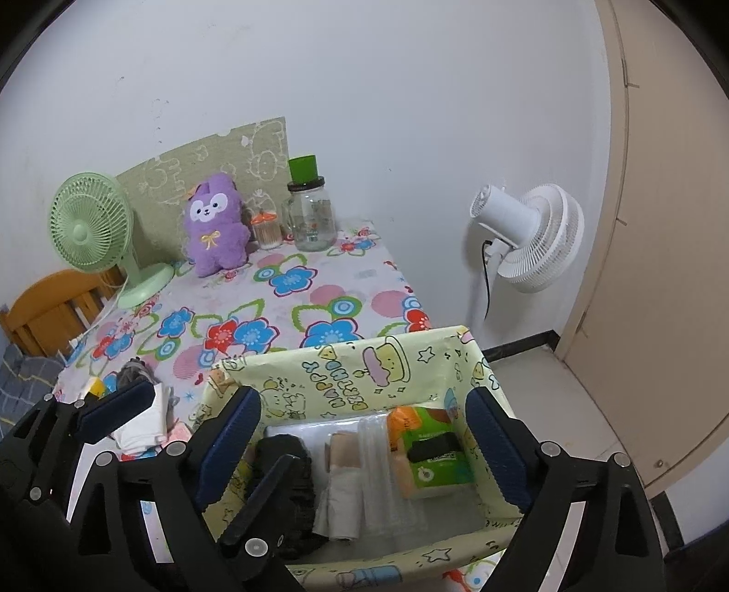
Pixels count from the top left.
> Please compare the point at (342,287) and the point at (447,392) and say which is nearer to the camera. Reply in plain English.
Comparing the point at (342,287) with the point at (447,392), the nearer to the camera is the point at (447,392).
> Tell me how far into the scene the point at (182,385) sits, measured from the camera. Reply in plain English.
Judging by eye, the point at (182,385) is 296 mm from the camera.
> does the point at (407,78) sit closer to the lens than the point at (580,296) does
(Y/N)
Y.
